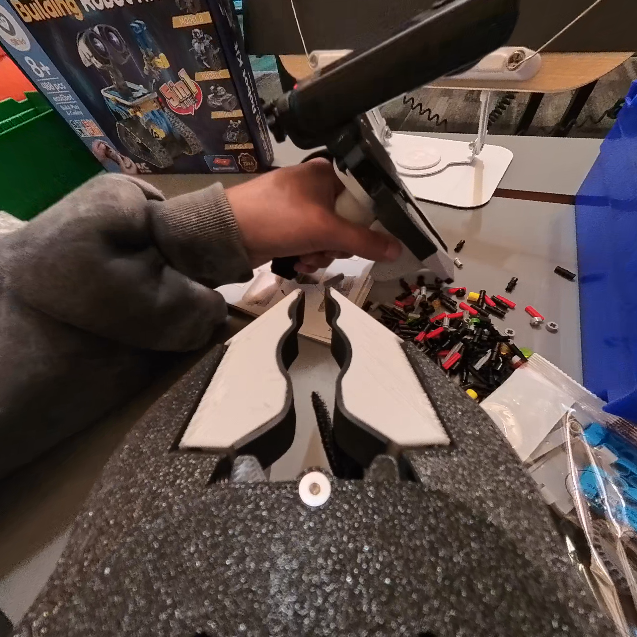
Prompt: closer to camera: the point at (245, 425) or the point at (13, 185)? Use a full sentence.
Response: Of the point at (245, 425) and the point at (13, 185), the shallower in depth is the point at (245, 425).

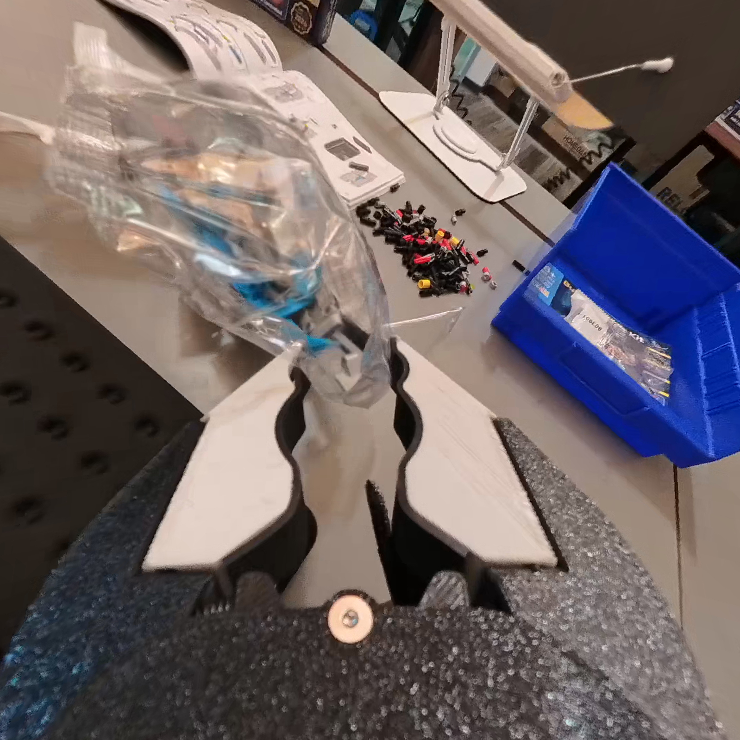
Prompt: closer to camera: the point at (204, 85) or the point at (223, 71)? Use a full sentence.
Response: Of the point at (204, 85) and the point at (223, 71), the shallower in depth is the point at (204, 85).

